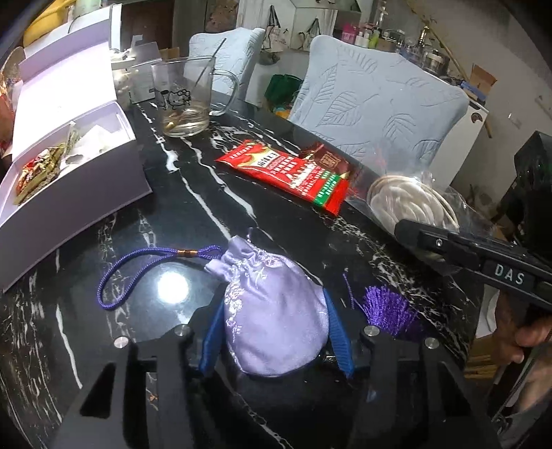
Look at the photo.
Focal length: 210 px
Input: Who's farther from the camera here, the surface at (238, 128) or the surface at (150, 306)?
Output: surface at (238, 128)
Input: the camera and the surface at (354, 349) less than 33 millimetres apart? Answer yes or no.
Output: no
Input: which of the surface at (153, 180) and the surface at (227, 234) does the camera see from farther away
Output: surface at (153, 180)
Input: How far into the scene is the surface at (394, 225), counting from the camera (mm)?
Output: 148
